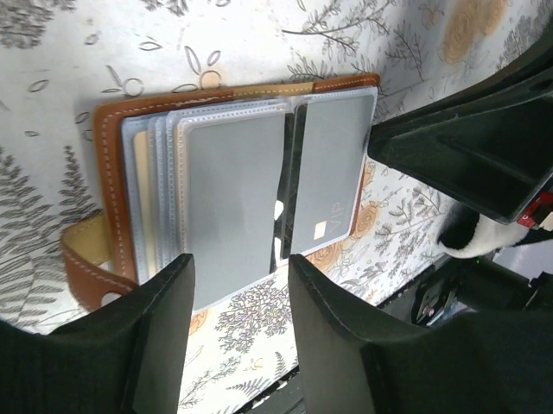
- Order pixel (x=103, y=134) and pixel (x=149, y=360) by distance to the camera: which is closest?
= pixel (x=149, y=360)
- Give me the range from the camera to pixel (x=336, y=137). Use centimeters. Just the number.
= 19.8
- What's the range from the camera to pixel (x=376, y=53)? Use centimeters. Just the number.
= 20.5
- Depth to pixel (x=313, y=167), please. Use centimeters. Just the number.
= 19.4
- please estimate depth for pixel (x=74, y=200)
Use centimeters. Just the number.
= 12.7
- What's the z-distance of pixel (x=511, y=195) from the camera? Use centimeters. Just the number.
= 19.2
